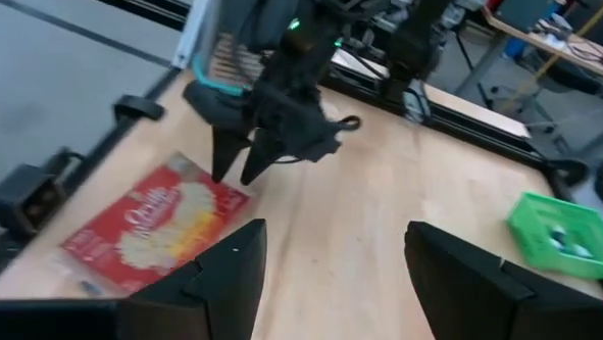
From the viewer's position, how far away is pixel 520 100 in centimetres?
302.5

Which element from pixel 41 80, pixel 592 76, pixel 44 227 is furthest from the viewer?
pixel 592 76

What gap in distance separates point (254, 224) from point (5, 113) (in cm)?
178.3

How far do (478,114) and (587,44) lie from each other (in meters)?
2.190

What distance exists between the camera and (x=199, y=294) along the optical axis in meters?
0.060

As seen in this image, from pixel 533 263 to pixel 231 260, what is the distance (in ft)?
1.793

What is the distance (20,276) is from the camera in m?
0.277

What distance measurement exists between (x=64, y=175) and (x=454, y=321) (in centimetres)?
39.8

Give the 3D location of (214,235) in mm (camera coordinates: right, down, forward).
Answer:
(-92, 69, 348)

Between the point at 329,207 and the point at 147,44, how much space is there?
6.569 ft

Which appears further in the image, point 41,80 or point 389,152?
point 41,80

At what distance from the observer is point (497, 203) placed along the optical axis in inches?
22.12

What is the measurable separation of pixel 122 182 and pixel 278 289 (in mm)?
208

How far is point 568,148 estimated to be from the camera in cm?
279.7

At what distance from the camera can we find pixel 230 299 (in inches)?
2.77

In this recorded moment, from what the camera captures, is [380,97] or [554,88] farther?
[554,88]

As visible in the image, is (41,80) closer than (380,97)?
No

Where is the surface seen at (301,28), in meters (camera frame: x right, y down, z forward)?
(0.000, -0.118, 0.278)

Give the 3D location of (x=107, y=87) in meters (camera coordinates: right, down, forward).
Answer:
(-0.979, -0.417, 1.667)

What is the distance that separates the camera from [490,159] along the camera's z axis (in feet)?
2.150

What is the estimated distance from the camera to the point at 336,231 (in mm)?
415

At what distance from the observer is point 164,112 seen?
460mm

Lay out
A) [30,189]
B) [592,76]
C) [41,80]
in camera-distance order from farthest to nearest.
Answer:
[592,76]
[41,80]
[30,189]
